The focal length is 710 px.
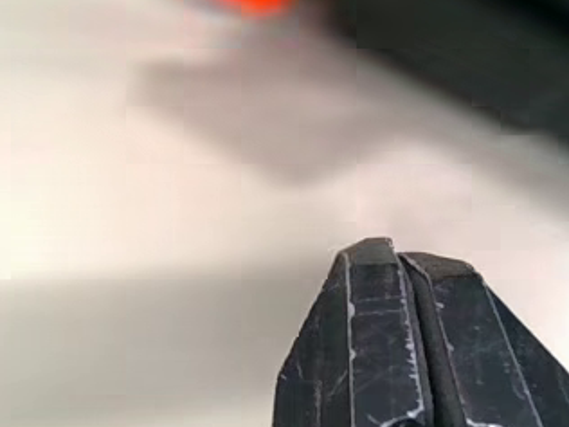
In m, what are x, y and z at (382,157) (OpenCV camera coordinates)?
(0.017, -0.010, 0.124)

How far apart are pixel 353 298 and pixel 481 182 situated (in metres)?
0.06

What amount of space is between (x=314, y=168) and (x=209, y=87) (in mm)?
22

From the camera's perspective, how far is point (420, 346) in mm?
69

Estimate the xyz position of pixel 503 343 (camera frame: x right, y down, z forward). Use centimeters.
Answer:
(2.1, 1.3, 6.7)

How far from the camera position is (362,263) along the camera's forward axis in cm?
8.0

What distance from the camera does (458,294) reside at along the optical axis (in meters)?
0.07

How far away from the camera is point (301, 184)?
12.0cm

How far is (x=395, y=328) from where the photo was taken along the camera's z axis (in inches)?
2.75

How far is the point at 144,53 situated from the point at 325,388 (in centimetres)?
7.6

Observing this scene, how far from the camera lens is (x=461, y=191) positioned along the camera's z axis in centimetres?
12.5

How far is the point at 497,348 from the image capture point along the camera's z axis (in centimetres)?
6.7

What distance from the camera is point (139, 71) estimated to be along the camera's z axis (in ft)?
0.40

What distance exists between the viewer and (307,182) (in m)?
0.12

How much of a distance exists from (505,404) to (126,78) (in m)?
0.08

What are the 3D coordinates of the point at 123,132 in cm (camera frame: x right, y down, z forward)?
(-2.6, -1.3, 11.7)
